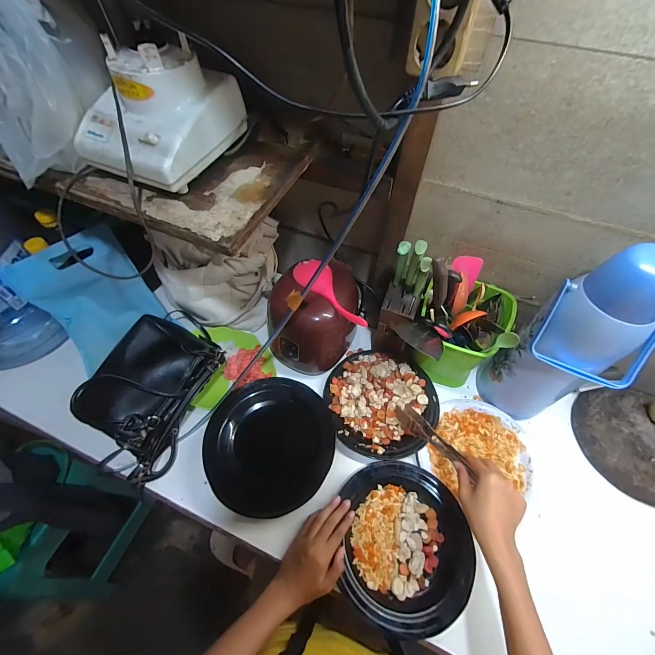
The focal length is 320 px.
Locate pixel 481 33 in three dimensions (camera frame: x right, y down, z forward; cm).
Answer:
(15.5, -29.6, 31.8)

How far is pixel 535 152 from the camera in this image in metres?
0.43

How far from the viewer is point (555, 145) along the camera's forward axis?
1.365 ft

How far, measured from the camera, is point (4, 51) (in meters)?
0.32

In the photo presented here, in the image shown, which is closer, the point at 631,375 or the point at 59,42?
the point at 59,42

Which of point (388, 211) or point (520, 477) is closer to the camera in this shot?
point (388, 211)

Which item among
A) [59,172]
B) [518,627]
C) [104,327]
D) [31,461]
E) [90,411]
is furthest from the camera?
[31,461]

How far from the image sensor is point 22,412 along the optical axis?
2.143 feet

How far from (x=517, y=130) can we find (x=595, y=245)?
0.719ft

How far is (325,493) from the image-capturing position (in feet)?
1.82

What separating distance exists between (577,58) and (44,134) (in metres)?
0.61

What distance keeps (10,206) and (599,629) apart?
129.0 cm

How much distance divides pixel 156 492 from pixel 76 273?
0.43m

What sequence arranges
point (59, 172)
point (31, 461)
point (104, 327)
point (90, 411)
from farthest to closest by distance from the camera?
point (31, 461) > point (104, 327) > point (90, 411) > point (59, 172)

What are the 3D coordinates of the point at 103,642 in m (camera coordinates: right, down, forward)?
(-0.726, 1.020, 1.020)

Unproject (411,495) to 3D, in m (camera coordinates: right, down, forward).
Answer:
(0.144, 0.288, 0.540)

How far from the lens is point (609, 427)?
0.59m

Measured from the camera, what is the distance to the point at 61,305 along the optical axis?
0.62 meters

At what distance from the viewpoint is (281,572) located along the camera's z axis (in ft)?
1.55

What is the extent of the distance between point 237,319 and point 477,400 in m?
0.55

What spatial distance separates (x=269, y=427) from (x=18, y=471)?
682 mm

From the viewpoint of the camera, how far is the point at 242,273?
655 millimetres

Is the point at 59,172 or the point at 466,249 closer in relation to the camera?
the point at 59,172
